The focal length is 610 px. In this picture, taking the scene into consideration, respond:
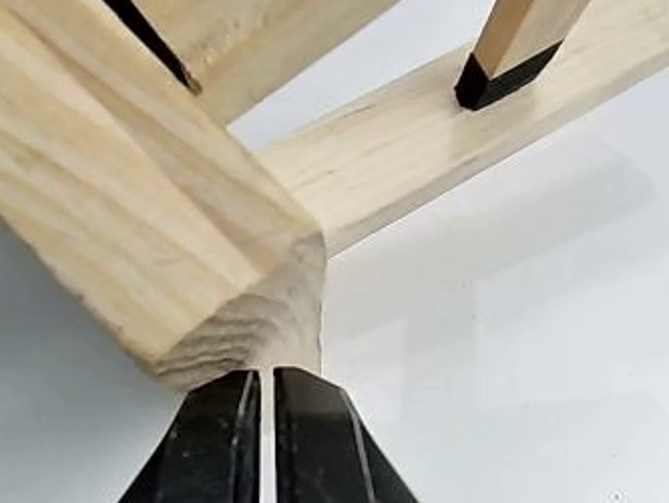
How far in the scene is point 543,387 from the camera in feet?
0.72

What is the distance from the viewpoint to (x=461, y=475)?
0.19m

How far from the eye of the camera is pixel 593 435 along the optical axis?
0.21 m

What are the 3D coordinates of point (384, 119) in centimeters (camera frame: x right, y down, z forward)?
(1.4, -3.6, 18.4)

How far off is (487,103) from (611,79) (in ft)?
0.13

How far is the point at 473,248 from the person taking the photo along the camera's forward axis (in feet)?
0.81

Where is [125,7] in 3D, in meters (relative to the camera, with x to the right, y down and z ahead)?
(-0.034, -0.039, 0.103)

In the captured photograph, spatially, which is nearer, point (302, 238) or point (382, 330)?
point (302, 238)

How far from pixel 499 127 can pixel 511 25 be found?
0.113 ft

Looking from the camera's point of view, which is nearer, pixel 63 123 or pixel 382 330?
pixel 63 123

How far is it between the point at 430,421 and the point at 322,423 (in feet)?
0.44

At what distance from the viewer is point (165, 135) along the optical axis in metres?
0.09

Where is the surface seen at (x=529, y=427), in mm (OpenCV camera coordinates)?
(66, 60, 210)

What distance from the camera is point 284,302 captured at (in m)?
0.09

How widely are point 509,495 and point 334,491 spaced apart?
151 millimetres

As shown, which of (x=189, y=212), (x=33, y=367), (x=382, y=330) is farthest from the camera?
(x=382, y=330)

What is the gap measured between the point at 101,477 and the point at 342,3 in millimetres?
134

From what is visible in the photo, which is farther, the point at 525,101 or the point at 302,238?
the point at 525,101

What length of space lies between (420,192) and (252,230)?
0.10 meters

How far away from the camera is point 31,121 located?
83 mm

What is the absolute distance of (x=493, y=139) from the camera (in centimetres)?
18.5

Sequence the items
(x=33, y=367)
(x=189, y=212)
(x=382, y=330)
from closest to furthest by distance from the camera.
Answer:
1. (x=189, y=212)
2. (x=33, y=367)
3. (x=382, y=330)

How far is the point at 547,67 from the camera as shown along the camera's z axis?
0.19 meters
